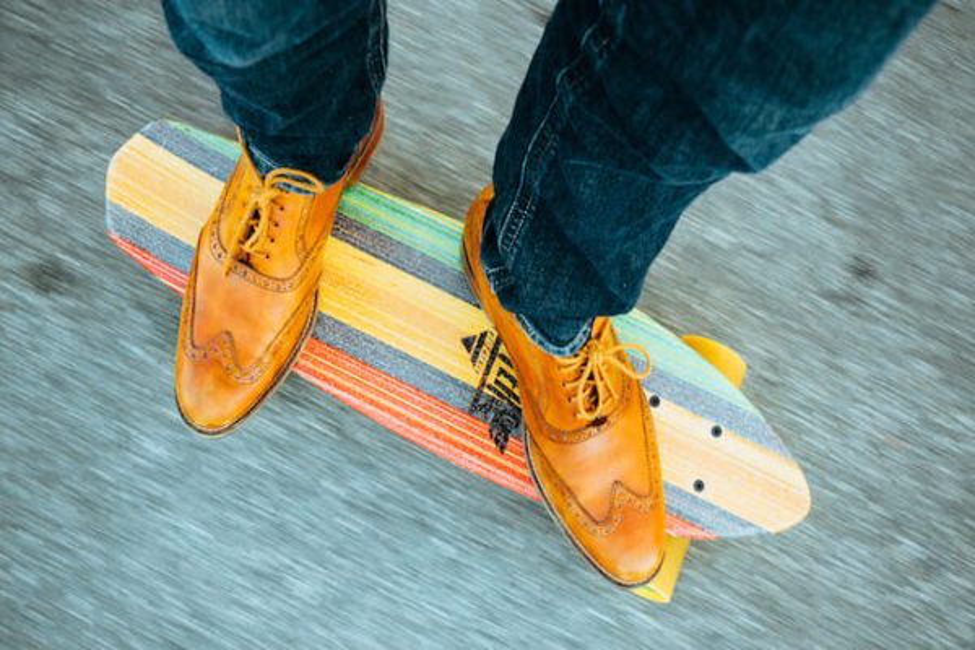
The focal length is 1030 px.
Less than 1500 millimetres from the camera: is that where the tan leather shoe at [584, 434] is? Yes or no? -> Yes.
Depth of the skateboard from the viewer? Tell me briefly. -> 849 millimetres from the camera.
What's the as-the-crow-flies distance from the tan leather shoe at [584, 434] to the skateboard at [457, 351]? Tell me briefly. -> About 135 millimetres.
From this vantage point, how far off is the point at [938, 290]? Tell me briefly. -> I'd estimate 977 millimetres.
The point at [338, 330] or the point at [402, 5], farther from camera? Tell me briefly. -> The point at [402, 5] is more distant.
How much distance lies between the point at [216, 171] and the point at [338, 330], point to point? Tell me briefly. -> About 173 millimetres apart.
